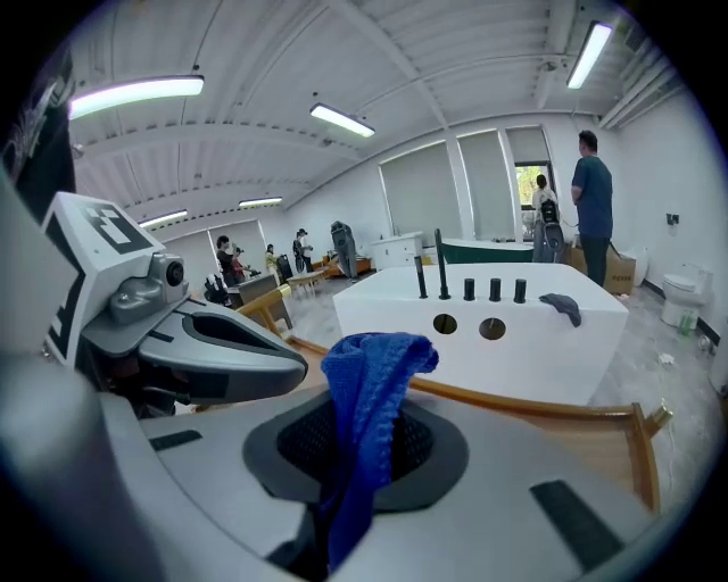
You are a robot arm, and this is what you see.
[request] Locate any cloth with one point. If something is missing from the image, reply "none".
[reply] (370, 382)
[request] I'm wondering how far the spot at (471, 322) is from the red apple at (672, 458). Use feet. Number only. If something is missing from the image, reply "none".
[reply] none
